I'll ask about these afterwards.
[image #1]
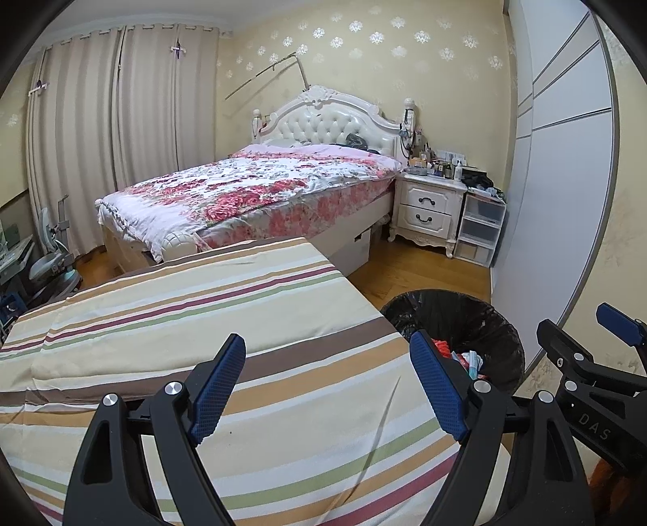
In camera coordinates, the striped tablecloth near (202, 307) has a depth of 301 mm.
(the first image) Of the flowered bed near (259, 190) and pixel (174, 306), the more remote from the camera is the flowered bed near (259, 190).
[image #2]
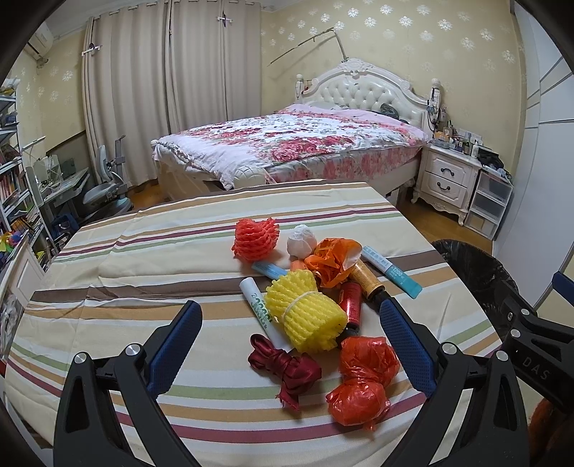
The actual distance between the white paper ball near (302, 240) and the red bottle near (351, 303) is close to 93 mm.
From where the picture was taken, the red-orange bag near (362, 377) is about 132 mm away.
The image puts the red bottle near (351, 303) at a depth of 202 mm.
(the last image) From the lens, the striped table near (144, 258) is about 290 mm away.
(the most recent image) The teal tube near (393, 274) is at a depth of 243 mm.
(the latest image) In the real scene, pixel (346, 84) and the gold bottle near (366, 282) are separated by 2579 mm, point to point.
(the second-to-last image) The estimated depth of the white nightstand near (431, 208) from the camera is 1647 mm.
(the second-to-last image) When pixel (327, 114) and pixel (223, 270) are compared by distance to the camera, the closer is pixel (223, 270).
